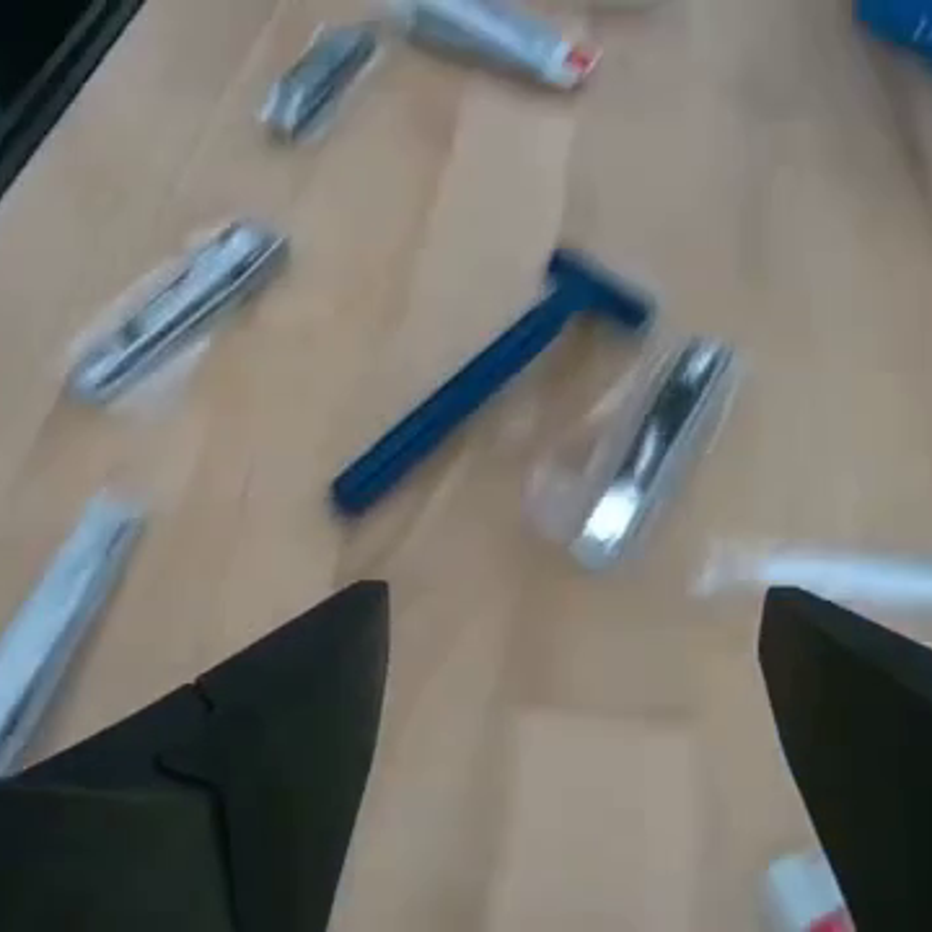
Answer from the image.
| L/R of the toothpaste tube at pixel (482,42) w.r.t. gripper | Left |
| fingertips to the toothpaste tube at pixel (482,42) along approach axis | 29 centimetres |
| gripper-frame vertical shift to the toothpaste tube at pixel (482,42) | 10 centimetres up |
